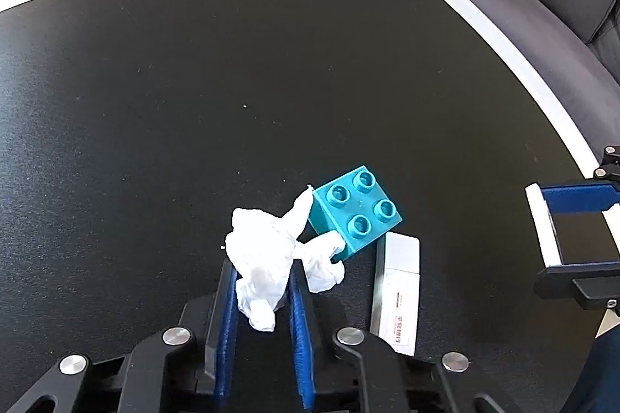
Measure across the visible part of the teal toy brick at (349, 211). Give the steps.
True size ≈ 3.6 cm
Edge pixels: (316, 233), (383, 190)
Size in pixels = √((383 - 316)² + (233 - 190)²) = 80 px
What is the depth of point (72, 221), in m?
0.134
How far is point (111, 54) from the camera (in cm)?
18.3
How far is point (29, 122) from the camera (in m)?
0.151
